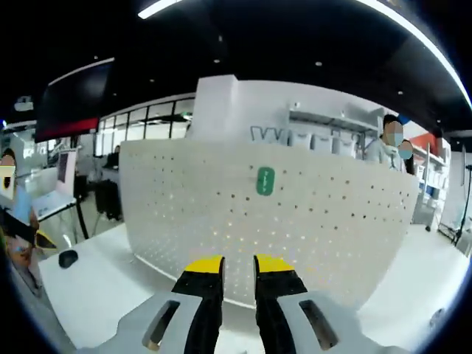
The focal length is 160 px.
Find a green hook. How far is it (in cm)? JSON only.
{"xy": [265, 181], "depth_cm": 23.7}
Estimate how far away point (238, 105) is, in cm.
263.9
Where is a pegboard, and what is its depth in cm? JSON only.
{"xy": [317, 220], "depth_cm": 22.2}
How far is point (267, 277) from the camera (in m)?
0.075
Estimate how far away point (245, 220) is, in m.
0.258
